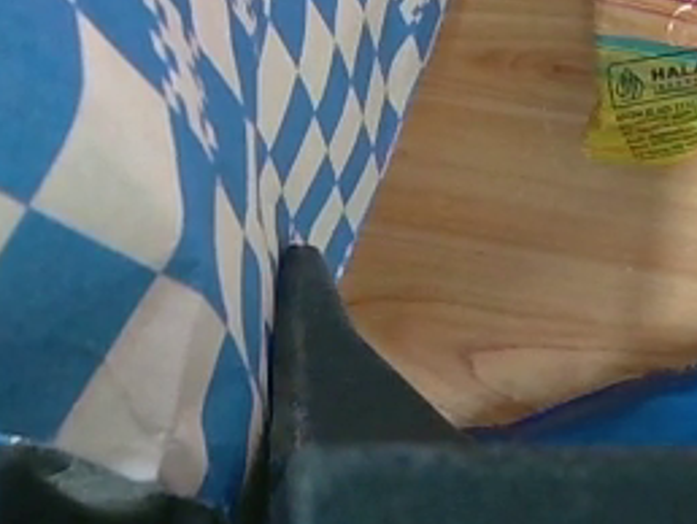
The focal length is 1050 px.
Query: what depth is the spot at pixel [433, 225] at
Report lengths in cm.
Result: approximately 24.5 cm
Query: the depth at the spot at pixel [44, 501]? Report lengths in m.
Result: approximately 0.041 m
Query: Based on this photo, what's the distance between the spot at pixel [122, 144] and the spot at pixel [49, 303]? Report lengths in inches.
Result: approximately 0.5 in
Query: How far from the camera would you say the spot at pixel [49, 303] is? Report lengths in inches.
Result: approximately 2.7 in
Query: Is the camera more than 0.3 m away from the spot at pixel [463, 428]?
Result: no
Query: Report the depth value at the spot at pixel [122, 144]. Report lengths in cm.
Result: approximately 7.1 cm
